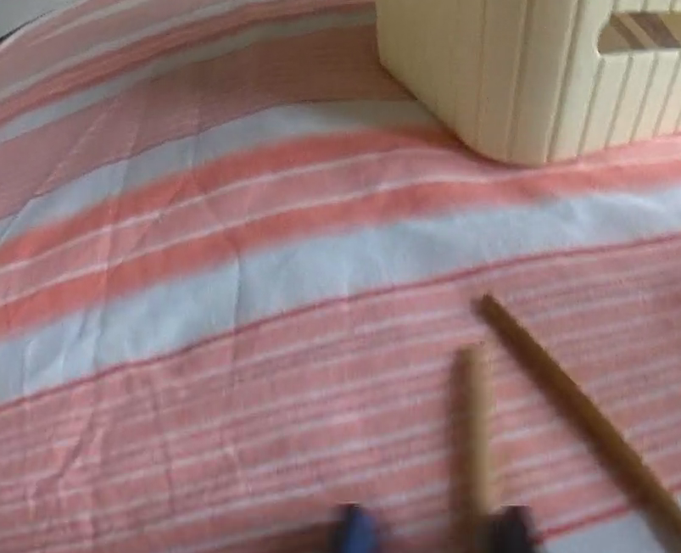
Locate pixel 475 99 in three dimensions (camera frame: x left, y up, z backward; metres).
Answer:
(-0.047, 0.068, -0.184)

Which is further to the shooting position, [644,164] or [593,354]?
[644,164]

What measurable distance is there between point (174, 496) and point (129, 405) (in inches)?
1.32

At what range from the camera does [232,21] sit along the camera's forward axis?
1.019 feet

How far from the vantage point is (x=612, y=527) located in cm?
10.5

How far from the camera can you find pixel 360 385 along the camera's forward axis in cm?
13.9

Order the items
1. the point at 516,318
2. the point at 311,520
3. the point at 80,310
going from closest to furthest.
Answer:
the point at 311,520 → the point at 516,318 → the point at 80,310

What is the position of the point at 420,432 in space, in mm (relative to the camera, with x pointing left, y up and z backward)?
(-20, -40, -129)

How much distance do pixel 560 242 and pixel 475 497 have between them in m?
0.091

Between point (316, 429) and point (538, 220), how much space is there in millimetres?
102

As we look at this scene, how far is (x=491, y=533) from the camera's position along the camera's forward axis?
0.347 ft

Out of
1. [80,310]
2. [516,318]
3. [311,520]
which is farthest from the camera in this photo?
[80,310]

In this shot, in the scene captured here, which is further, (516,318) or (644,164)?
(644,164)

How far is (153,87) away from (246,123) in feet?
0.277

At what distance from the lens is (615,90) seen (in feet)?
0.549

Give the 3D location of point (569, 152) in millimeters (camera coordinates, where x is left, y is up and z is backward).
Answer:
(-85, 51, -184)

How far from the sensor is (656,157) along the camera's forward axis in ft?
0.618

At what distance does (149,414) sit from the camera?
143 millimetres

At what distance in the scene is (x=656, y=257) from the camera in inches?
6.12

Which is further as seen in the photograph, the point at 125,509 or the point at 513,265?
the point at 513,265

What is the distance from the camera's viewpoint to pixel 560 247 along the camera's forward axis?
0.530 ft

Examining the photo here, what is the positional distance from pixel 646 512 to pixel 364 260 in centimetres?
11.1

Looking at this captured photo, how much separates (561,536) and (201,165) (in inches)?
7.30
